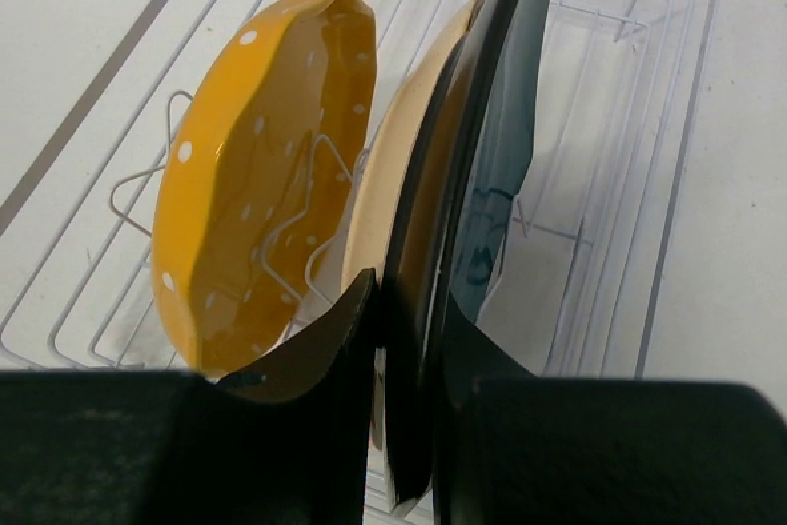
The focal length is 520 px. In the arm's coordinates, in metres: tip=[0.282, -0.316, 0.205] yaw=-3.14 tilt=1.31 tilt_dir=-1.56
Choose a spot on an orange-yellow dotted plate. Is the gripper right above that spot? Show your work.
Orange-yellow dotted plate: pixel (260, 184)
Where the gripper would land: (403, 282)
Gap right in the image ≈ -0.066 m
Gap up in the image ≈ 0.060 m
Image right, in the arm's axes = (cos(yaw), sin(yaw)) = (cos(-3.14), sin(-3.14)) = (-1.000, -0.002)
Image up, in the arm's axes = (-sin(yaw), cos(yaw)) = (0.002, -1.000)
Move = gap right × image right + gap up × image up = -0.066 × (-1.000, -0.002) + 0.060 × (0.002, -1.000) = (0.066, -0.060) m
Target = tip + move = (0.282, -0.316) + (0.066, -0.060) = (0.348, -0.376) m
Distance to move = √(0.066² + (-0.060)²) = 0.089 m
Lined up (within 0.02 m)? 0.089 ≥ 0.02, so no
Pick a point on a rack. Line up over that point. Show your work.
Rack: pixel (666, 97)
Where the gripper would land: (403, 282)
Gap right in the image ≈ 0.182 m
Gap up in the image ≈ 0.204 m
Image right, in the arm's axes = (cos(yaw), sin(yaw)) = (cos(-3.14), sin(-3.14)) = (-1.000, -0.002)
Image up, in the arm's axes = (-sin(yaw), cos(yaw)) = (0.002, -1.000)
Move = gap right × image right + gap up × image up = 0.182 × (-1.000, -0.002) + 0.204 × (0.002, -1.000) = (-0.182, -0.204) m
Target = tip + move = (0.282, -0.316) + (-0.182, -0.204) = (0.100, -0.520) m
Distance to move = √((-0.182)² + (-0.204)²) = 0.273 m
Already lined up (within 0.02 m)? 0.273 ≥ 0.02, so no
